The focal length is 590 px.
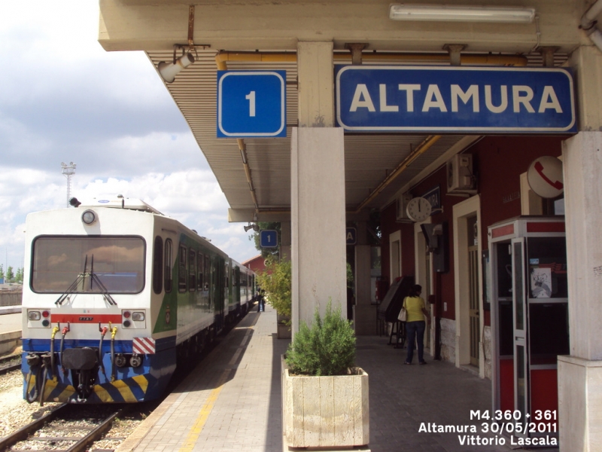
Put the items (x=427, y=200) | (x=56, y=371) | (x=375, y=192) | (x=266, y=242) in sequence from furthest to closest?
(x=266, y=242) → (x=375, y=192) → (x=427, y=200) → (x=56, y=371)

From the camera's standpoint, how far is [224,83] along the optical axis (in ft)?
17.6

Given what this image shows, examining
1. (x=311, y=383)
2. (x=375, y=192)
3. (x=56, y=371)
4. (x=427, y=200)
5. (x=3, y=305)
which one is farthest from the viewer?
(x=3, y=305)

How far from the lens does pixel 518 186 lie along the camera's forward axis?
866cm

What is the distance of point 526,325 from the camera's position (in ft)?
19.6

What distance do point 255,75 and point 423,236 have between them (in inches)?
369

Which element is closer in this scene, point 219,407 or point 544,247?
point 544,247

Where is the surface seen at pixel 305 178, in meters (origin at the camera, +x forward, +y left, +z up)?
(5.16, -0.04, 0.42)

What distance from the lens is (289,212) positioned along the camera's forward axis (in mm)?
19391

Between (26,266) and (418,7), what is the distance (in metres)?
6.72

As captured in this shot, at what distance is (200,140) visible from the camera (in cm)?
1093

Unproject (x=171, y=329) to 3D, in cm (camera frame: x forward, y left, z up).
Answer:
(929, 205, -164)

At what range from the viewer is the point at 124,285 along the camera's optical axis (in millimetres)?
8555

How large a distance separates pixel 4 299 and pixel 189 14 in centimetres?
3683

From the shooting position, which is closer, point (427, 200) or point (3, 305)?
point (427, 200)

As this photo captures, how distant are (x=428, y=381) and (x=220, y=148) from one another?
5794 mm

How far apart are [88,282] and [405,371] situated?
19.6ft

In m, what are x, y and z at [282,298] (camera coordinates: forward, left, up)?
(14.38, 0.45, -1.78)

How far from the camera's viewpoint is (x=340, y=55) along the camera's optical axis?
230 inches

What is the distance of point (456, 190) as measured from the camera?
10.4 m

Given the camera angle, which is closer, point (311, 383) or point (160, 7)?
point (311, 383)

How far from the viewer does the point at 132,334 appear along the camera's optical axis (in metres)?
8.34

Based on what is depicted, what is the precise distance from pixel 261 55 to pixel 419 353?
7.59 m
